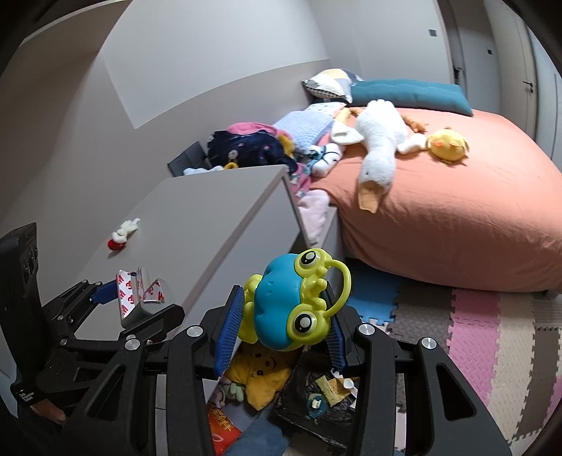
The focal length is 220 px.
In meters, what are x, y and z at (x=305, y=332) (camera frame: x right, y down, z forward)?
(0.010, 0.042, 0.088)

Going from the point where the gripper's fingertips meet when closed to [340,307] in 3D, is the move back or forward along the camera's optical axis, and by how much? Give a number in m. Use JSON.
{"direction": "back", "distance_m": 0.039}

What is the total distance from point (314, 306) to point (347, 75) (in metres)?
2.124

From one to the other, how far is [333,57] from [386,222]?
2.532 metres

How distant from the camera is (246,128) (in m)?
0.745

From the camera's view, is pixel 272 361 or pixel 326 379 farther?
pixel 272 361

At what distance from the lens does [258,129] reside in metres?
0.756

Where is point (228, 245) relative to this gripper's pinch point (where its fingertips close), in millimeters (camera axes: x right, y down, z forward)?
(-80, -22, 185)

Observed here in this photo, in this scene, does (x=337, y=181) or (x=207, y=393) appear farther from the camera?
(x=337, y=181)

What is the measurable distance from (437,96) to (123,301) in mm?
2047

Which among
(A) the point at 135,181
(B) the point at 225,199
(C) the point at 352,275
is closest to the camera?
(B) the point at 225,199

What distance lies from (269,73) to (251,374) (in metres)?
1.620

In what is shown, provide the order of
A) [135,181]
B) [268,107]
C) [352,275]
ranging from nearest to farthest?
[135,181] → [352,275] → [268,107]

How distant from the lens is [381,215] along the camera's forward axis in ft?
2.320

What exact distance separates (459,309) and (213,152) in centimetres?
124.1

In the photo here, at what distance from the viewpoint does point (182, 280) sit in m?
0.279

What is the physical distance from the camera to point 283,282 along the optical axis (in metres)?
0.103

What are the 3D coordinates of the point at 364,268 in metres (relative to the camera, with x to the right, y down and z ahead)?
(0.424, 0.168, 1.030)

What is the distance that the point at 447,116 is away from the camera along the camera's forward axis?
1.039 metres

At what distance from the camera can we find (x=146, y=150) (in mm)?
587

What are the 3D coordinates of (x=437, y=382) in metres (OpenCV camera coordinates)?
(0.050, 0.047, 0.043)

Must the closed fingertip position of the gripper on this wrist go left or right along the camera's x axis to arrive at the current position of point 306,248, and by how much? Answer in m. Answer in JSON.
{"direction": "right", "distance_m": 0.068}

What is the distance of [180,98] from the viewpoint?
64.6 centimetres

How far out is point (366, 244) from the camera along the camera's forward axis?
2.723 feet

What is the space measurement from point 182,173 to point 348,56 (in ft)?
8.451

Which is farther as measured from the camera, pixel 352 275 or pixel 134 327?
pixel 352 275

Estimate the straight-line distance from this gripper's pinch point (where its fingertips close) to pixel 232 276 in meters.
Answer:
0.216
